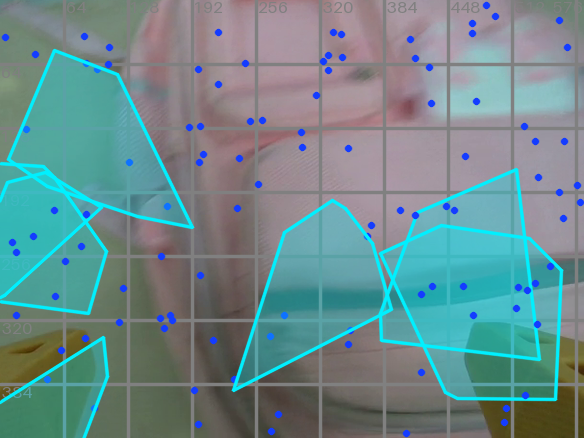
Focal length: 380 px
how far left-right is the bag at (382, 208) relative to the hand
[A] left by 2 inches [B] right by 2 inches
[B] right by 2 inches
